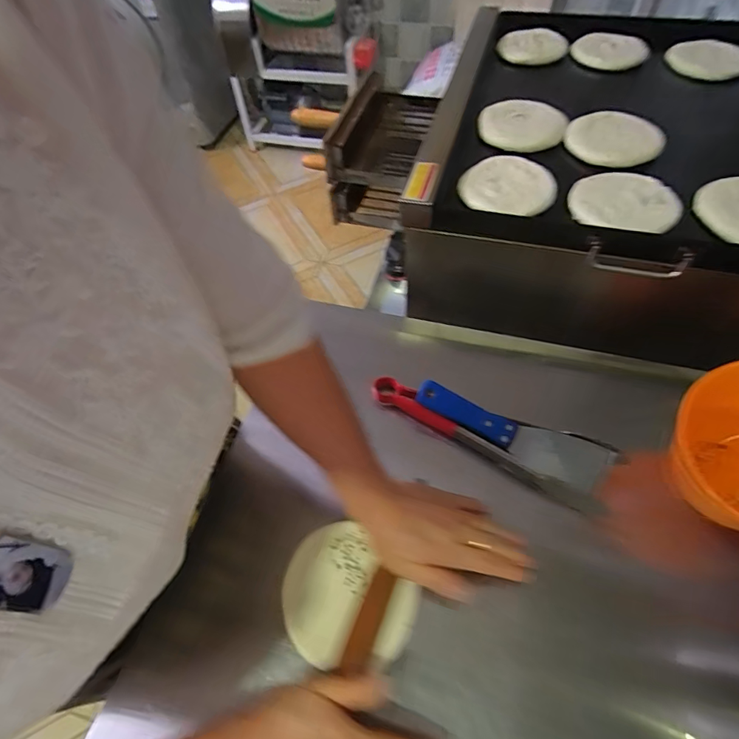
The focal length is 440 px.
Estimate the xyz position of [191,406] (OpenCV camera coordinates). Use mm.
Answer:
(-111, 23, 273)

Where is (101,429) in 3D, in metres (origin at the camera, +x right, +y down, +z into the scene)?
(-0.129, 0.029, 0.210)

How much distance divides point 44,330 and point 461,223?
484 mm

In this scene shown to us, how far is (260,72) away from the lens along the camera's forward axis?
1.947 m

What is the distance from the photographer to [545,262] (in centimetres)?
56.3

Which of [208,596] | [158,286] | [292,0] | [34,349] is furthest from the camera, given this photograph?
[292,0]

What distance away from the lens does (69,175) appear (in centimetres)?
17.5

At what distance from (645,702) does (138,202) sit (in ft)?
2.355

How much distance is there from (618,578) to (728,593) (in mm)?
120

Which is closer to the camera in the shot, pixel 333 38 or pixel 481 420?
pixel 481 420

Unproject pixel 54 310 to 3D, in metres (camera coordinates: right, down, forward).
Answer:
(-0.132, -0.025, 0.183)

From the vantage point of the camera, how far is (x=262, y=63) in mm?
1918

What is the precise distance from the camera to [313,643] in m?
0.409

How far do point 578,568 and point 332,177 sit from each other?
732mm

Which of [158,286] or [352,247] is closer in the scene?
[158,286]

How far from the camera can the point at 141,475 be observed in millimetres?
239

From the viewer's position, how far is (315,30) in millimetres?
1663

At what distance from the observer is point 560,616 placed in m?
0.612

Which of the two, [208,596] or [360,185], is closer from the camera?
[208,596]

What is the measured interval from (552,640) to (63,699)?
0.587 m

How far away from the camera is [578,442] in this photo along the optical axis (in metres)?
0.483

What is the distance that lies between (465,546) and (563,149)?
0.562 metres

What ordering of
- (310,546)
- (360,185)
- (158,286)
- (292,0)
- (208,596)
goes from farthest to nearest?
1. (292,0)
2. (360,185)
3. (208,596)
4. (310,546)
5. (158,286)
